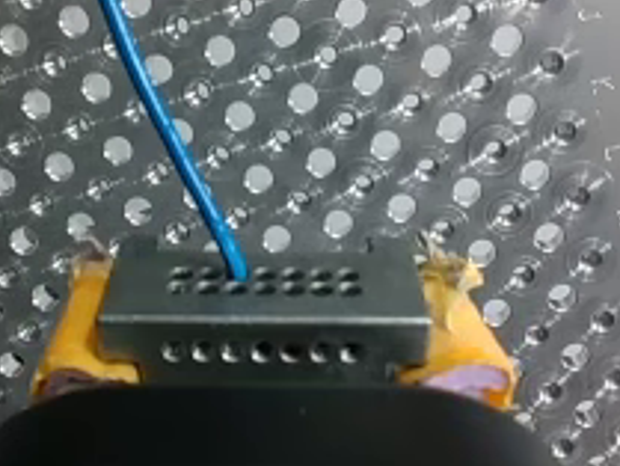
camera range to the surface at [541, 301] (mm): 303
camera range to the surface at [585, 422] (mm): 313
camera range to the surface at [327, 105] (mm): 292
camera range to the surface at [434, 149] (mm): 293
